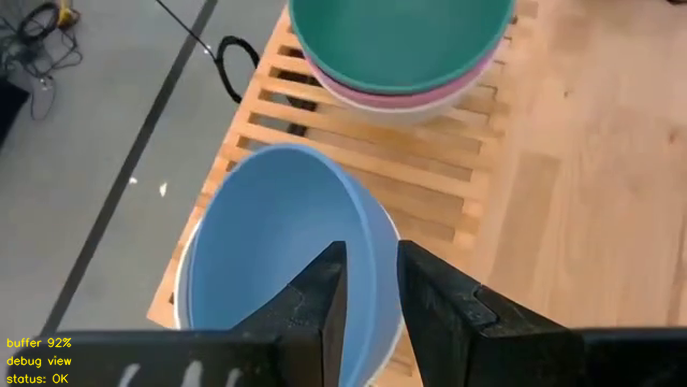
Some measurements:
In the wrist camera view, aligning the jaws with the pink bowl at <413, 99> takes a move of 3.2 cm right and 3.8 cm up.
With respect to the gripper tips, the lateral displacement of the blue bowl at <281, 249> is 5.3 cm left.
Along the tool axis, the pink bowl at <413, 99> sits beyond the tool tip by 13.4 cm.
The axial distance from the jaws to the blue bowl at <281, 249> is 10.8 cm.
